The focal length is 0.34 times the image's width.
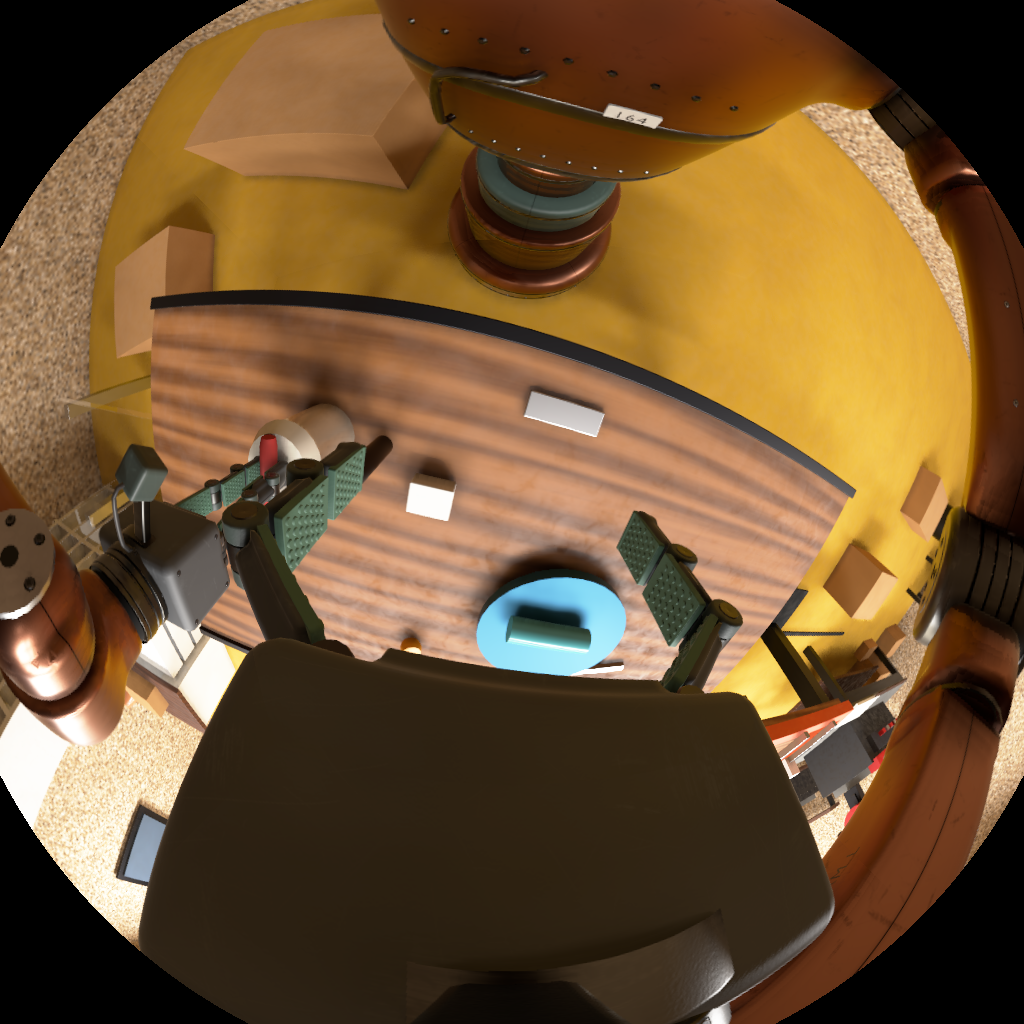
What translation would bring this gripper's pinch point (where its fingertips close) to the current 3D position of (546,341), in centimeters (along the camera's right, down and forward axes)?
(4.7, -19.4, 20.3)

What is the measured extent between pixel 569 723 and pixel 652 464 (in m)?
0.474

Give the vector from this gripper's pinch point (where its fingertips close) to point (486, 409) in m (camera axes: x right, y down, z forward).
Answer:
(-0.026, -0.122, 0.251)

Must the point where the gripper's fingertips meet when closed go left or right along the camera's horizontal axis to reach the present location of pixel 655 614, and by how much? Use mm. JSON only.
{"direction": "right", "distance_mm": 68}

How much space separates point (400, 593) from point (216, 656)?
2553 millimetres

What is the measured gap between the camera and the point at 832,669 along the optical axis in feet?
8.595

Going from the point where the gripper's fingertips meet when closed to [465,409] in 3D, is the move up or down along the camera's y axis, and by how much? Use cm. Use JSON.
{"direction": "up", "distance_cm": 12.2}

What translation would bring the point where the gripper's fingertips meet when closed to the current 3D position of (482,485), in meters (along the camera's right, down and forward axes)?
(-0.034, -0.030, 0.300)

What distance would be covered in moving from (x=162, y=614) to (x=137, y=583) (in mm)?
29

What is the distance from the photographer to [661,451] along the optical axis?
0.454 meters

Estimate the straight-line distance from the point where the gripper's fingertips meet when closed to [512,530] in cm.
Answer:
33.6

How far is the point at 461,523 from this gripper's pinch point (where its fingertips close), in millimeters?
333

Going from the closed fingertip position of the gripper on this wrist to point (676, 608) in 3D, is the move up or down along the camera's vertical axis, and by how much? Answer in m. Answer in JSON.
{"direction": "down", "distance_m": 0.045}

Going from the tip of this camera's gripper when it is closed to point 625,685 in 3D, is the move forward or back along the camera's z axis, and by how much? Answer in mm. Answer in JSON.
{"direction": "back", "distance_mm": 114}

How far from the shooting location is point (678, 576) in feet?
0.418

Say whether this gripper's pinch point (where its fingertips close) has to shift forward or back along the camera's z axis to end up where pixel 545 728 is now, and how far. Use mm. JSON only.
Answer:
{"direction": "back", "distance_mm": 130}

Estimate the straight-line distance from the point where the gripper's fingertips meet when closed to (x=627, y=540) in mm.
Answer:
70

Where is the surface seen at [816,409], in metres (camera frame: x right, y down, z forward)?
(1.563, -0.526, 1.241)

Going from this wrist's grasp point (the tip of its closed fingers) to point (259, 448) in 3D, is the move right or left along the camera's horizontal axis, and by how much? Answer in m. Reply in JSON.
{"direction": "left", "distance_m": 0.247}

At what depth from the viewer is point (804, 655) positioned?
2.289 m
